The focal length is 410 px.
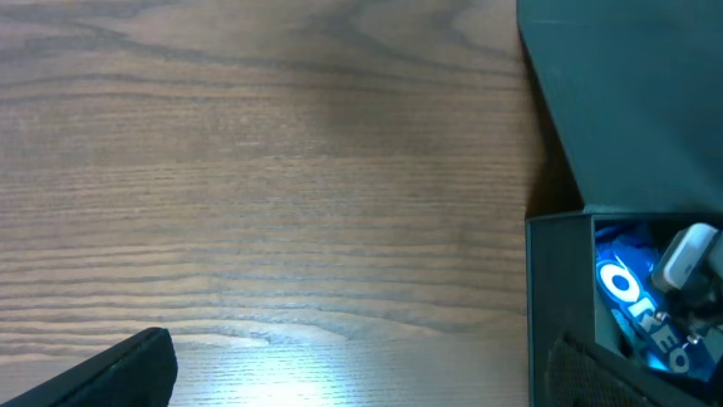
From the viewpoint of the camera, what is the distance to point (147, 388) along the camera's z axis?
0.085 metres

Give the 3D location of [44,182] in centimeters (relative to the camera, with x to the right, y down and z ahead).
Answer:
(-24.4, -1.6, 30.9)

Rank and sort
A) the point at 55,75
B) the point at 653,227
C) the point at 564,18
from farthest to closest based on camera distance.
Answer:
the point at 564,18 → the point at 55,75 → the point at 653,227

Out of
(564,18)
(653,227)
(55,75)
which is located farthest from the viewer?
(564,18)

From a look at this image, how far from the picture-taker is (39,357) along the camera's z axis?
29.8cm

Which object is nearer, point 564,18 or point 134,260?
point 134,260

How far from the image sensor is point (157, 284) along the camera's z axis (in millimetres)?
308

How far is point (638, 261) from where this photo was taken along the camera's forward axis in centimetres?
28.6

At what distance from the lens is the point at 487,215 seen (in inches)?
12.97

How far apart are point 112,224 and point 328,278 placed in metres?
0.171

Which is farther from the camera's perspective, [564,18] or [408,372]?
[564,18]

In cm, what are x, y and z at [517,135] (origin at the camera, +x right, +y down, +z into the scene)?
(12.9, -5.6, 33.7)

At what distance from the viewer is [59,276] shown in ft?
0.996

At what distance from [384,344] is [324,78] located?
217mm

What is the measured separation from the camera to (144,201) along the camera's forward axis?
0.312 m

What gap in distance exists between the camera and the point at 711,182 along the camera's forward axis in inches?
10.49

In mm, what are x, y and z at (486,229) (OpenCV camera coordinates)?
(100, 21, 328)

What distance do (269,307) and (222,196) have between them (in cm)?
9.3

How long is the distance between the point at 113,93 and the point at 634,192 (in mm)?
382

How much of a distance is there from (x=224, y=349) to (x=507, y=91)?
1.006 ft

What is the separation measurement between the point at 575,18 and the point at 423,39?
0.133 m

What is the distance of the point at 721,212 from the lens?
257 millimetres

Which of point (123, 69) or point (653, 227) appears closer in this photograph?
point (653, 227)
